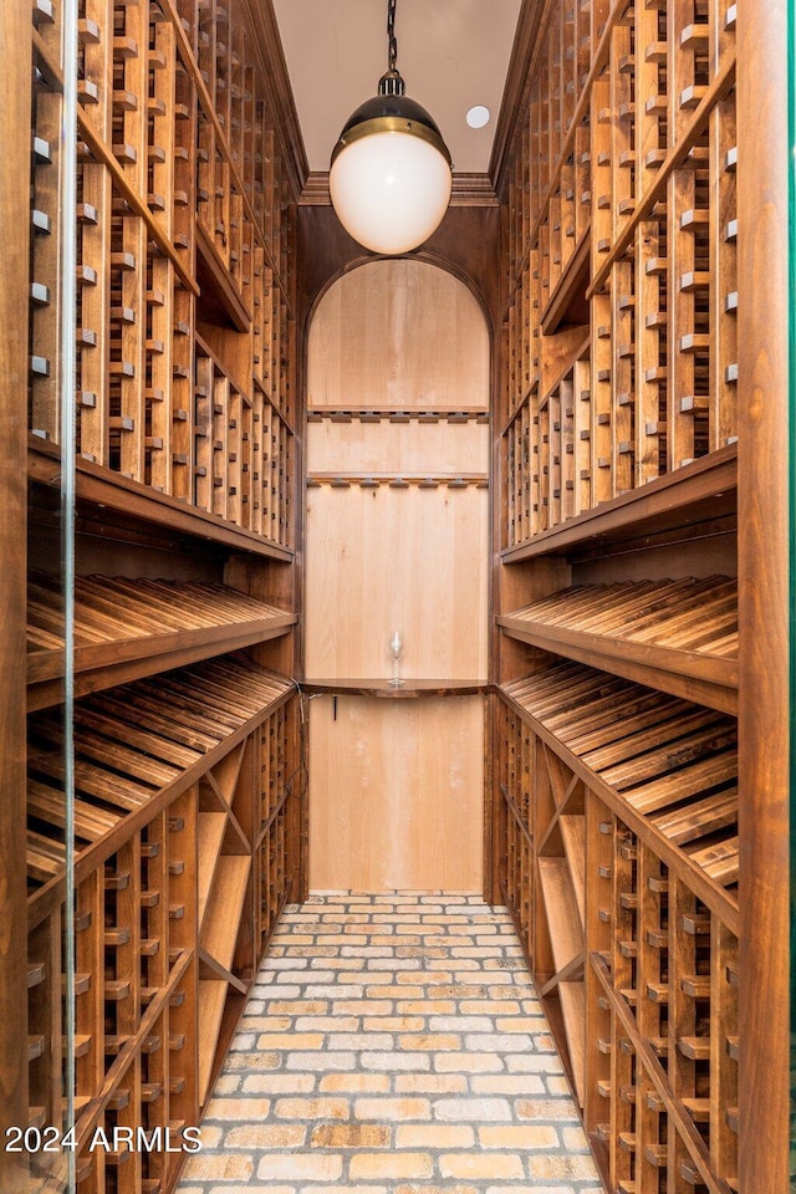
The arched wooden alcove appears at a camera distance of three hundred ninety centimetres.
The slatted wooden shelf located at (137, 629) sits one hundred eighty-six centimetres from the camera.
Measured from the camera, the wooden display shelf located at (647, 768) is one hundred eighty-nine centimetres away.
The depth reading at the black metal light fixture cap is two hundred fifty-six centimetres.
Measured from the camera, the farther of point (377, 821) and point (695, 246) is point (377, 821).
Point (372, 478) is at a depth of three hundred eighty-six centimetres.
